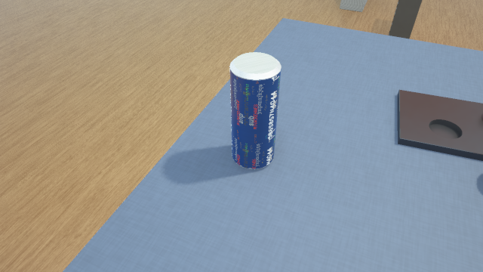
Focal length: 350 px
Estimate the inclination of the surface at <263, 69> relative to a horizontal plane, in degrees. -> 1°
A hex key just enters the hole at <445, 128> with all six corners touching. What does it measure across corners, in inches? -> 1.6 in
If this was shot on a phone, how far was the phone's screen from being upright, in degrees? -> 41°
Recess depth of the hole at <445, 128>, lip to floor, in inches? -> 0.3 in
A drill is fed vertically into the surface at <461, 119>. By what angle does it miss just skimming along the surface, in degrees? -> 90°
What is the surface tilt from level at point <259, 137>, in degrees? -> 90°
